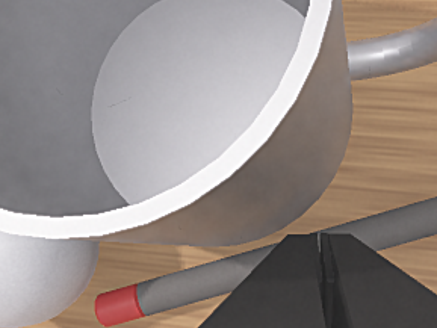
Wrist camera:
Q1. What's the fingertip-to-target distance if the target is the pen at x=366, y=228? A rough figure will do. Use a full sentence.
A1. The gap from the gripper tips to the pen at x=366, y=228 is around 0.03 metres.

